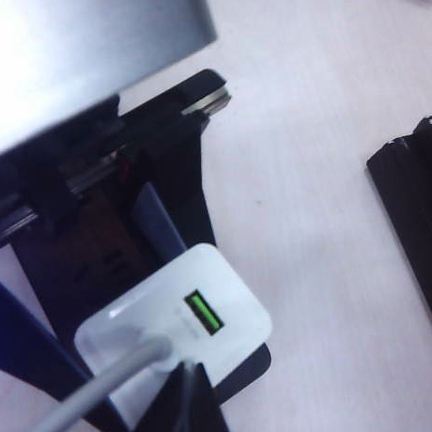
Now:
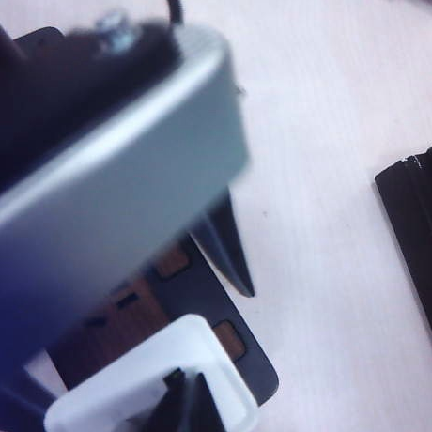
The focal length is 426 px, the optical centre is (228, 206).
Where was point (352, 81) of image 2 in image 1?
[342, 73]
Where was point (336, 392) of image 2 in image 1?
[334, 375]
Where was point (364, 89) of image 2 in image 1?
[354, 80]
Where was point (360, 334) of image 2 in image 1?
[357, 317]
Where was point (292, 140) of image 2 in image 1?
[284, 132]
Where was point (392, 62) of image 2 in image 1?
[380, 53]
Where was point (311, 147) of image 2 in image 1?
[302, 138]
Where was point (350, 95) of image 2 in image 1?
[340, 86]
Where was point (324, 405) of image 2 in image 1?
[322, 388]
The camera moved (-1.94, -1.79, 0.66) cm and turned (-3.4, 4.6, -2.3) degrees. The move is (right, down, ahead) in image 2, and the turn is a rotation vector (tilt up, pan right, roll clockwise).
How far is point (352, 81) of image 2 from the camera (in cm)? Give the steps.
Match in image 1: (342, 73)
Lens distortion: small
Without the rotation = (342, 73) rotated by (3.4, -4.6, 2.3) degrees = (314, 52)
Parallax in x = 314 - 352 = -38 px
Pixels from centre = 314 - 228 = 86 px
Depth = (focal length * move right - pixels from centre * move ahead) / parallax = (426 * (-1.94) - 86 * 0.66) / (-38) = (-826.44 - 56.76) / (-38) = -883.2 / (-38) = 23.2 cm
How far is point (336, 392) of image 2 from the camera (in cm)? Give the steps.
Match in image 1: (334, 375)
Lens distortion: small
Without the rotation = (334, 375) rotated by (3.4, -4.6, 2.3) degrees = (290, 347)
Parallax in x = 290 - 336 = -46 px
Pixels from centre = 290 - 228 = 62 px
Depth = (focal length * move right - pixels from centre * move ahead) / parallax = (426 * (-1.94) - 62 * 0.66) / (-46) = (-826.44 - 40.92) / (-46) = -867.36 / (-46) = 18.9 cm
